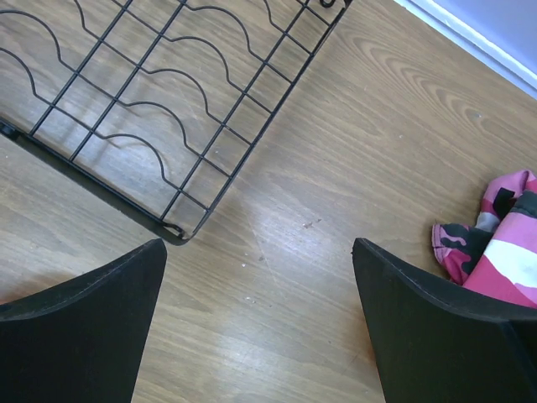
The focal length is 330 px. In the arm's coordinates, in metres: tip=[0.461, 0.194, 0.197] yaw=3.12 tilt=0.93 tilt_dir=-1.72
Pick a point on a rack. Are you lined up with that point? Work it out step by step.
Rack: at (202, 170)
Where the gripper would land, going straight down: (234, 232)
Gap right in the picture ≈ -0.030 m
Gap up in the picture ≈ 0.060 m
Picture right, in the arm's axes = (cos(yaw), sin(yaw)) = (cos(3.12), sin(3.12)) = (-1.000, 0.022)
Picture up, in the arm's axes = (-sin(yaw), cos(yaw)) = (-0.022, -1.000)
Move = gap right × picture right + gap up × picture up = -0.030 × (-1.000, 0.022) + 0.060 × (-0.022, -1.000) = (0.029, -0.061) m
New position = tip + move = (0.461, 0.194) + (0.029, -0.061) = (0.490, 0.133) m
Length of the move = √(0.029² + (-0.061)²) = 0.068 m
Lined up (within 0.02 m)? 0.068 ≥ 0.02, so no
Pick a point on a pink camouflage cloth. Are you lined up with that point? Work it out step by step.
Pink camouflage cloth: at (489, 258)
Where the gripper would land, going straight down: (234, 232)
Gap right in the picture ≈ 0.235 m
Gap up in the picture ≈ -0.026 m
Picture right, in the arm's axes = (cos(yaw), sin(yaw)) = (cos(3.12), sin(3.12)) = (-1.000, 0.022)
Picture up, in the arm's axes = (-sin(yaw), cos(yaw)) = (-0.022, -1.000)
Move = gap right × picture right + gap up × picture up = 0.235 × (-1.000, 0.022) + (-0.026) × (-0.022, -1.000) = (-0.234, 0.031) m
New position = tip + move = (0.461, 0.194) + (-0.234, 0.031) = (0.227, 0.225) m
Length of the move = √((-0.234)² + 0.031²) = 0.236 m
Lined up (within 0.02 m)? 0.236 ≥ 0.02, so no
